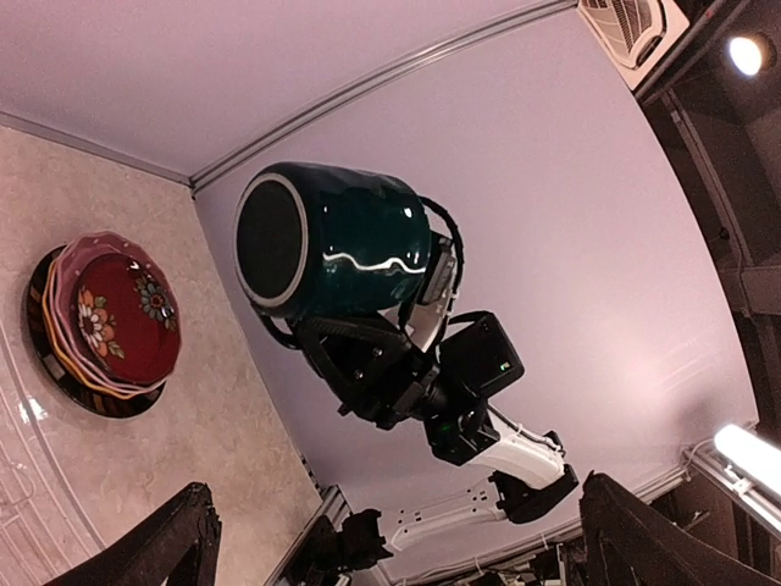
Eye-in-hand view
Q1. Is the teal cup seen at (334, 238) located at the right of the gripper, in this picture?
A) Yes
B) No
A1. B) No

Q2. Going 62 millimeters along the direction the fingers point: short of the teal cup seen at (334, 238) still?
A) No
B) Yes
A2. B) Yes

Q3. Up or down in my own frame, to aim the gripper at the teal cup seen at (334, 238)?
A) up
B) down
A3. A) up

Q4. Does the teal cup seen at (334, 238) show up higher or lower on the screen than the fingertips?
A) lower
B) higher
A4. B) higher

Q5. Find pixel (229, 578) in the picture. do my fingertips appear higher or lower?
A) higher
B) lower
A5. A) higher

